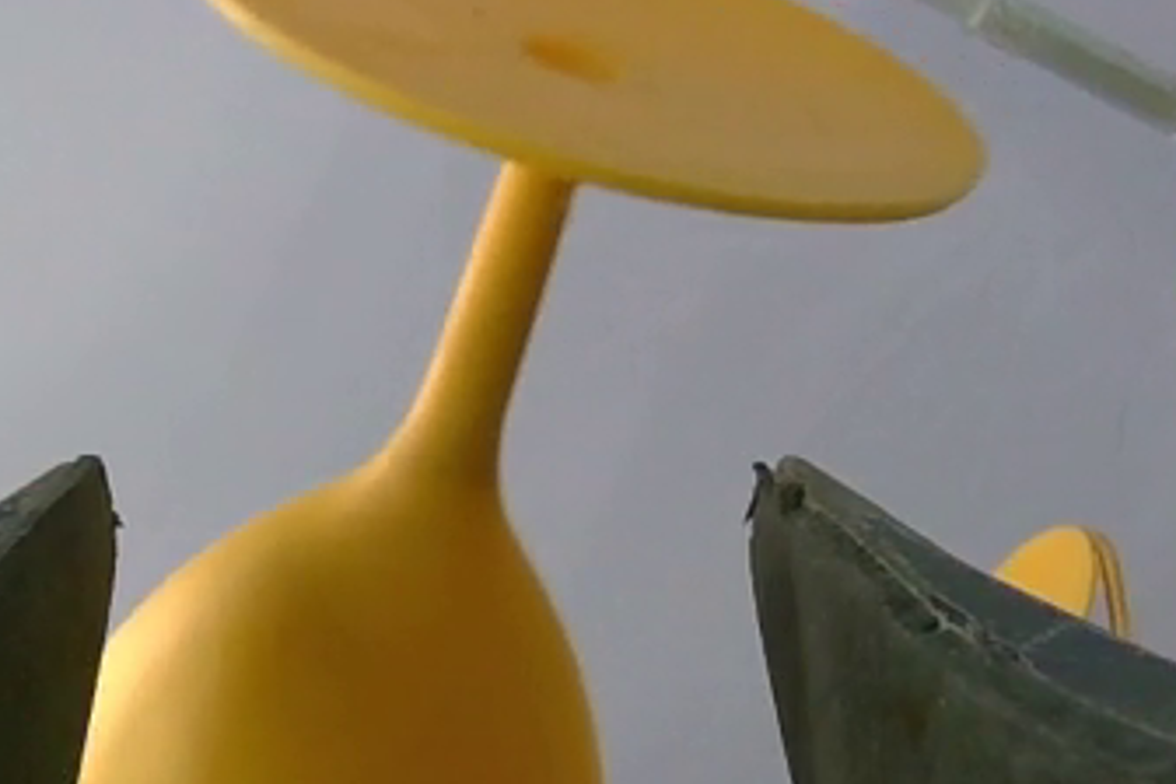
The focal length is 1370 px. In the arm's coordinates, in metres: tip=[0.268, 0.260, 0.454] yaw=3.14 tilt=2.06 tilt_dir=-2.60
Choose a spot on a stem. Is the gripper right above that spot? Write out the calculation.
Stem: at (456, 421)
Going straight down, the gripper lands at: (427, 501)
Offset right in the picture ≈ 0.008 m
Offset up in the picture ≈ -0.007 m, ignoring height (the point only appears above the landing spot because of the viewpoint)
Picture right, in the arm's axes = (cos(yaw), sin(yaw)) = (cos(3.14), sin(3.14)) = (-1.000, 0.002)
Picture up, in the arm's axes = (-sin(yaw), cos(yaw)) = (-0.002, -1.000)
Move = offset right × picture right + offset up × picture up = 0.008 × (-1.000, 0.002) + (-0.007) × (-0.002, -1.000) = (-0.008, 0.007) m
Goal = tip + move = (0.268, 0.260) + (-0.008, 0.007) = (0.260, 0.267) m
Length of the move = √((-0.008)² + 0.007²) = 0.011 m
Lined up (within 0.02 m)? 0.011 < 0.02, so yes
